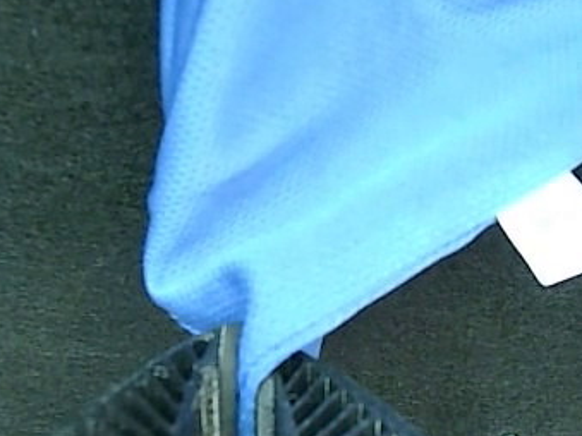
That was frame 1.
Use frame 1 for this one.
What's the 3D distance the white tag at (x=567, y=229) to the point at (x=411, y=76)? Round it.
0.07 m.
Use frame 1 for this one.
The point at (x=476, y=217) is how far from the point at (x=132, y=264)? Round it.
0.08 m.
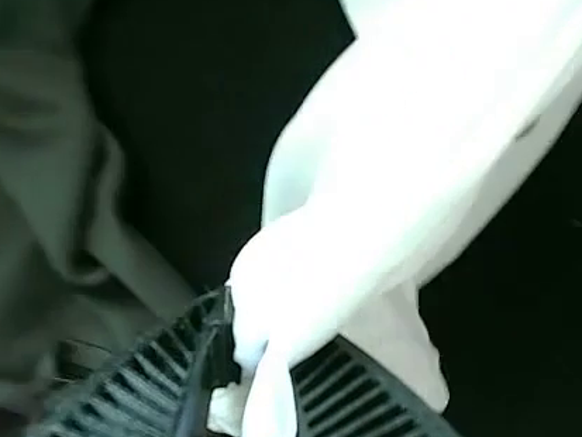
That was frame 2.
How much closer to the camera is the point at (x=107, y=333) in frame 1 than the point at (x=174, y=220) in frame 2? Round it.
0.17 m.
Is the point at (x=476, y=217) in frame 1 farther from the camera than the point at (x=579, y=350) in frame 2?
No.
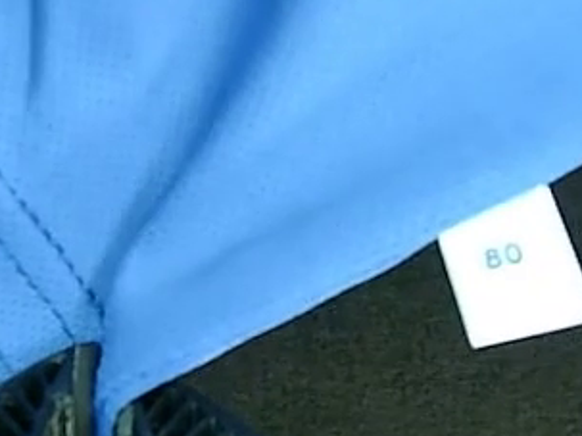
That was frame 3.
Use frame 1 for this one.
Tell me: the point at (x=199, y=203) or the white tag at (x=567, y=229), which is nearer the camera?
The point at (x=199, y=203).
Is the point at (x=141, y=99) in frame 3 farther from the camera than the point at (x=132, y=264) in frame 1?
No.
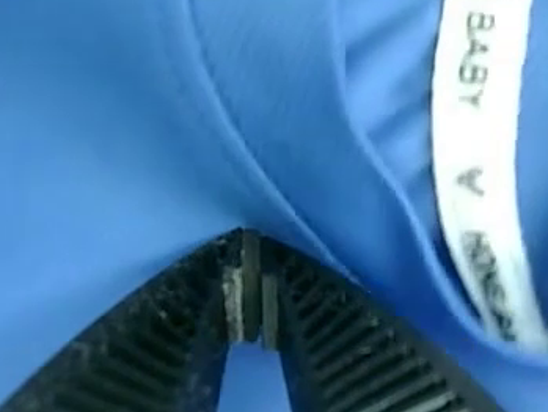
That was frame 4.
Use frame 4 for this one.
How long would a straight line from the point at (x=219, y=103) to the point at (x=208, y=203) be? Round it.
0.02 m.
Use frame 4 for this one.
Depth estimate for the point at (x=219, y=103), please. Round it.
0.11 m.
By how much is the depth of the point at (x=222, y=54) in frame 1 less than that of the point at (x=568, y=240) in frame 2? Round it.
0.16 m.
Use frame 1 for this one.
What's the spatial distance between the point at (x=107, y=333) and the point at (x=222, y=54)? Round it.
0.09 m.
